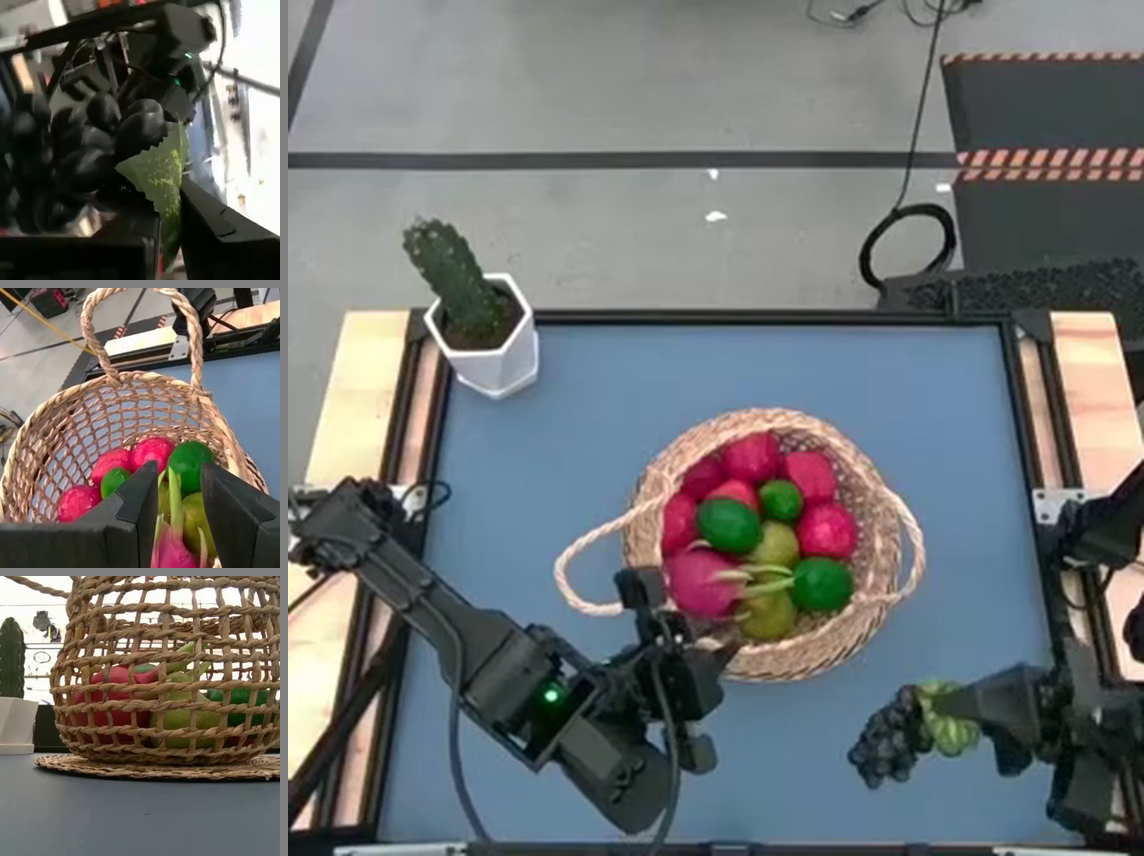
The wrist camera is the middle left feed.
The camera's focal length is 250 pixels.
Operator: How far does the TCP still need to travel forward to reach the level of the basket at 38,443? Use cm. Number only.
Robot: 20.3
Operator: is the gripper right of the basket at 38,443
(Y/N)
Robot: Y.
